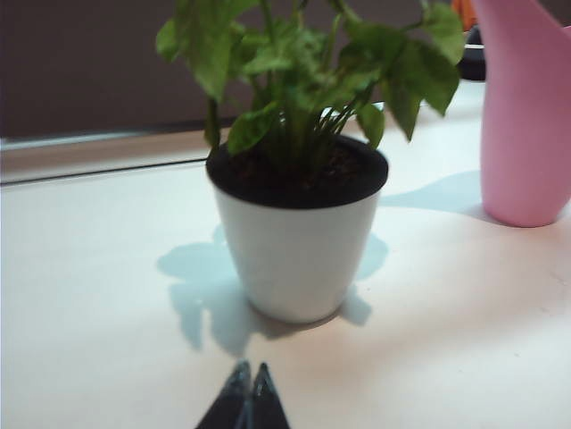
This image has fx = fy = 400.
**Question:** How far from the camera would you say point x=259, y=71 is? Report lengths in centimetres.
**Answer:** The camera is 17.8 cm from point x=259, y=71.

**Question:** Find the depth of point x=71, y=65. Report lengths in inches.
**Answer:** Its depth is about 23.1 in.

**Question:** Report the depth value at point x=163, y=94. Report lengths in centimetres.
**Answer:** I'd estimate 65.1 cm.

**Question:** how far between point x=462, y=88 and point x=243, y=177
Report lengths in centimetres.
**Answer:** I'd say 88.8 cm.

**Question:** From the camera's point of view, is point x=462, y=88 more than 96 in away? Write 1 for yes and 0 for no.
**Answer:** 0

